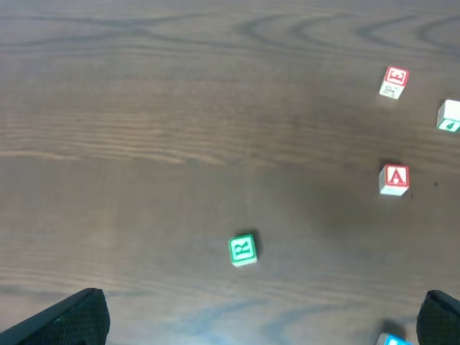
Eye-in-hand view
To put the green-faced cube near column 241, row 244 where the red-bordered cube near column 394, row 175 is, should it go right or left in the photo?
right
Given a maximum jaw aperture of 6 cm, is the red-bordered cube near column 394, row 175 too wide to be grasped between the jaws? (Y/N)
N
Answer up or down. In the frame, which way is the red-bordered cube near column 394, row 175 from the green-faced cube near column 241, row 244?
up
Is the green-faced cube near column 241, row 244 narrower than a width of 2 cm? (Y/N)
N
